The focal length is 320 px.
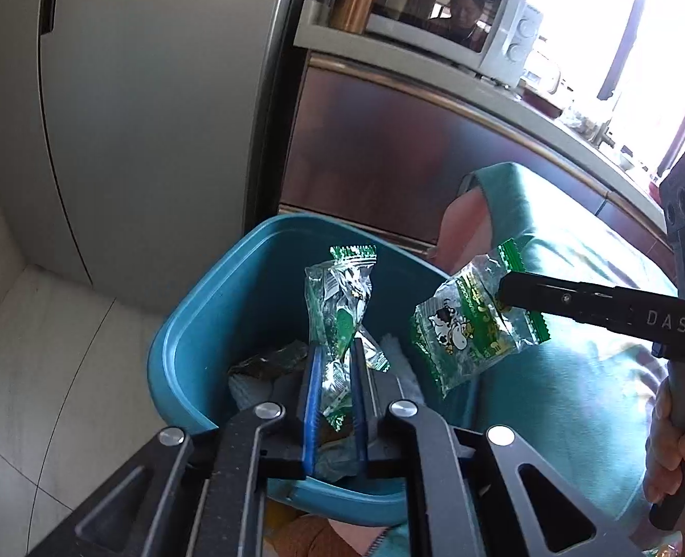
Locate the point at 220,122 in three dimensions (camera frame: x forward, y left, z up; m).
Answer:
(0.425, 0.191, 0.243)

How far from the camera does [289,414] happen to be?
0.269ft

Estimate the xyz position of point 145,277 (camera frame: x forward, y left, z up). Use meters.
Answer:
(0.707, 0.511, -0.001)

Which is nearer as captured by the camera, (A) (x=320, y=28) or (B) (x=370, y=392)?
(B) (x=370, y=392)

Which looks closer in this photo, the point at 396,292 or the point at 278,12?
the point at 396,292

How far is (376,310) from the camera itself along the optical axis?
0.942 feet

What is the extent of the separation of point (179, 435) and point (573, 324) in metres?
0.237

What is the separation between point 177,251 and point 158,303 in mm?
254

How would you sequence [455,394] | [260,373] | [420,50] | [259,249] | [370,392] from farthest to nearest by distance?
[420,50]
[260,373]
[259,249]
[455,394]
[370,392]

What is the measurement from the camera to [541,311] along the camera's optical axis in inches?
5.38

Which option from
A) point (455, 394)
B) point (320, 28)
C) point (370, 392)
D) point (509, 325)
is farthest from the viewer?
point (320, 28)

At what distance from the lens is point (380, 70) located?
0.436 m

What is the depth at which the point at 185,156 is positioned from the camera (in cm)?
46.7

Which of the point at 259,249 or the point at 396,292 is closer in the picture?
the point at 259,249

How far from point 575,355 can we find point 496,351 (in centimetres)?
7.0

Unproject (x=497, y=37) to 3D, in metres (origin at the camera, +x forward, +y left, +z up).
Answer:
(0.460, -0.332, 0.505)

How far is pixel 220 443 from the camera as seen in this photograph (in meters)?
0.066

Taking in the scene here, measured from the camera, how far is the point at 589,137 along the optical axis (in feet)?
2.729

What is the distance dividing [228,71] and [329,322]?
42.8cm

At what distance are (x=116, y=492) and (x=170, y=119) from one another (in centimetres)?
53.6

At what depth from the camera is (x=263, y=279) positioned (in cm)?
26.1

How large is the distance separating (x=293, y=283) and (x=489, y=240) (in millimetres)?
253

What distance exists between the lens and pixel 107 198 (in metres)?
0.530
